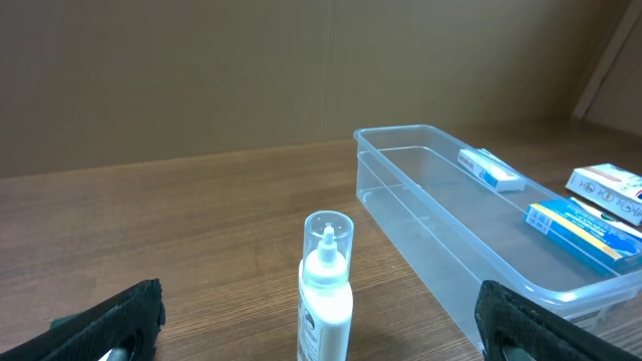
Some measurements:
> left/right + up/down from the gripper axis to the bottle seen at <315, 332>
Left: 3 millimeters and down: 93 millimeters.
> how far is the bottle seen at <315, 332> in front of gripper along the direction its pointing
63 millimeters.
